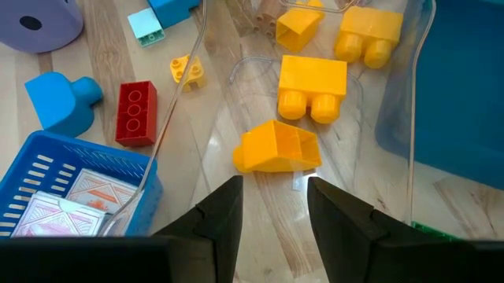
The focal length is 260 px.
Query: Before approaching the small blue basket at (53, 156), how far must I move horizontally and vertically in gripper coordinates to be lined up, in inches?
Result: 7.4 inches to the left, 1.3 inches down
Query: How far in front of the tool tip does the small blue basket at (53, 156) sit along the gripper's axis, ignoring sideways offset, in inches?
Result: 4.3 inches
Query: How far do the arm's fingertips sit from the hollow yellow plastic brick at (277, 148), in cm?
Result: 8.9 centimetres
